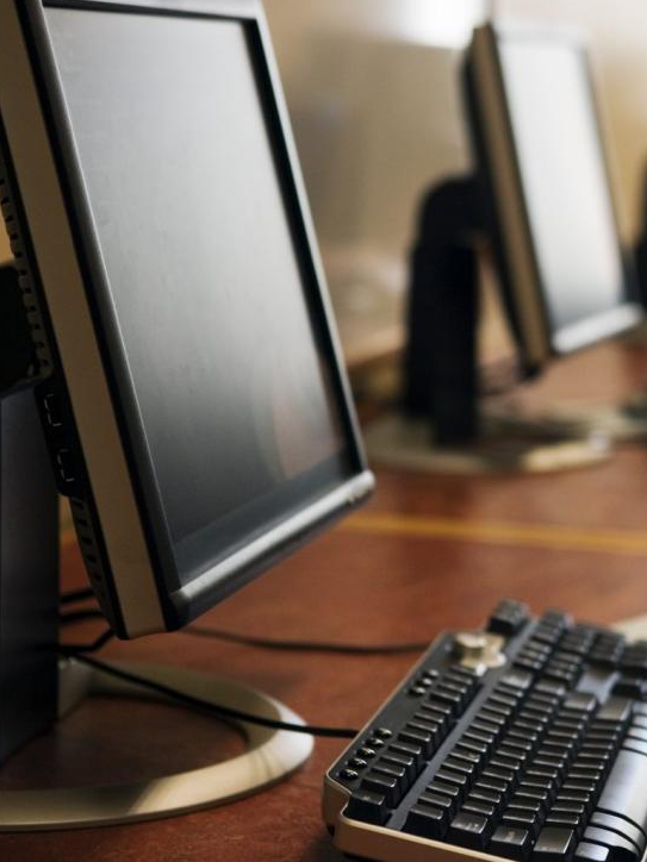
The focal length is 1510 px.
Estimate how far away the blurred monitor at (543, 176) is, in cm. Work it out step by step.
Edge pixels: (514, 27), (582, 350)
True size ≈ 37.9 cm
Size in the image = √((582 - 514)² + (350 - 27)²) = 330 px
Depth = focal length × true size / size in the image = 1510 × 37.9 / 330 = 173.4 cm
